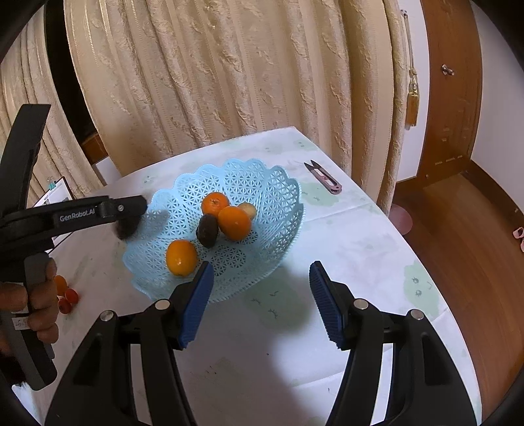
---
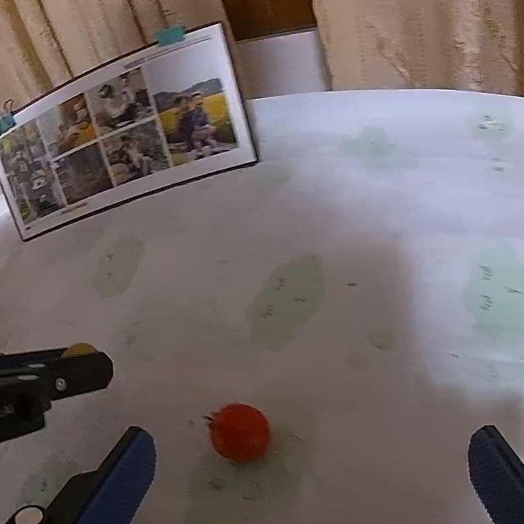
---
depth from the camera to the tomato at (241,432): 6.6 inches.
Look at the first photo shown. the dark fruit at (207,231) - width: 1.0 inches.
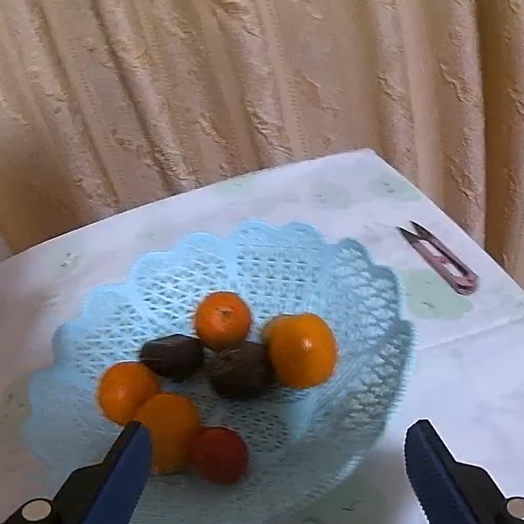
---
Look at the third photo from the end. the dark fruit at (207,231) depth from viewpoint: 8.8 inches.
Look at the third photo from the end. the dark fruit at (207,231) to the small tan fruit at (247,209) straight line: 2.2 inches.
